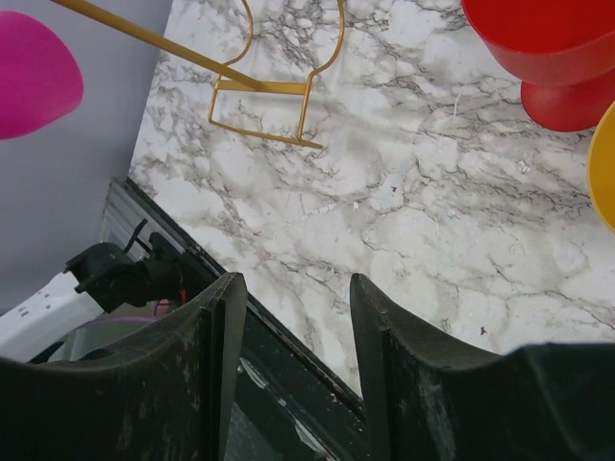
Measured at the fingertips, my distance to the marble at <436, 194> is 242 mm.
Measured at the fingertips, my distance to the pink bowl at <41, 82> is 246 mm.
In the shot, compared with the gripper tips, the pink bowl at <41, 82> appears higher.
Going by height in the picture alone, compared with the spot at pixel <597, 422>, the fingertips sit higher.
